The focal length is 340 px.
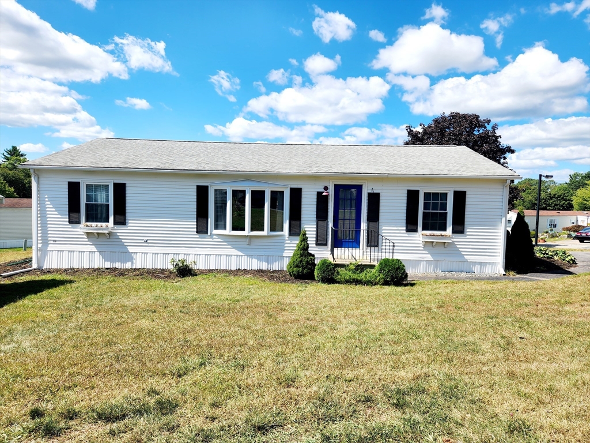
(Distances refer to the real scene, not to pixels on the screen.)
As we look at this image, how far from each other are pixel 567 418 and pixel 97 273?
1135 centimetres

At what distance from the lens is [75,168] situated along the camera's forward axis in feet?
34.8

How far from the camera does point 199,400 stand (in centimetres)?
332

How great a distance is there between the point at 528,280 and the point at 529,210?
48.7 m

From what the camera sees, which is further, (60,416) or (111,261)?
(111,261)

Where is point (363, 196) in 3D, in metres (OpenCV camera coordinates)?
(2.23, -0.81, 10.98)

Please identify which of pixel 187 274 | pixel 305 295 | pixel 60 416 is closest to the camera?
pixel 60 416

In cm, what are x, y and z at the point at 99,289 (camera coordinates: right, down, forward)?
(-480, 167, 834)

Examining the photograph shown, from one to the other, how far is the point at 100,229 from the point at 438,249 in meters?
10.9

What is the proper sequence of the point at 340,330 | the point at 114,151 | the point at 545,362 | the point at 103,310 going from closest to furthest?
the point at 545,362 < the point at 340,330 < the point at 103,310 < the point at 114,151

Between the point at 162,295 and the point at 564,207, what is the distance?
7758 cm

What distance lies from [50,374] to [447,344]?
5011mm

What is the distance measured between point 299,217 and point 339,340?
6.28 metres

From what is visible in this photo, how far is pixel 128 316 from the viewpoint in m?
6.10

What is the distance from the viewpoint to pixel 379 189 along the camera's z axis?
10.9 meters

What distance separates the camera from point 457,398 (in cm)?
334

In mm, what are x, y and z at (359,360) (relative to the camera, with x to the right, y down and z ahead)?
(810, 1739, 4234)

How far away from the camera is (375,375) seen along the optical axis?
12.6ft

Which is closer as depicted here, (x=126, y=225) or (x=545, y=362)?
(x=545, y=362)

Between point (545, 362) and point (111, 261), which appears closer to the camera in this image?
point (545, 362)

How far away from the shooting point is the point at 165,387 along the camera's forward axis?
358 cm

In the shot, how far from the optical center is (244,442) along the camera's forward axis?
2.71 meters

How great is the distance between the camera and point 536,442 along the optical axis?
2.69 meters
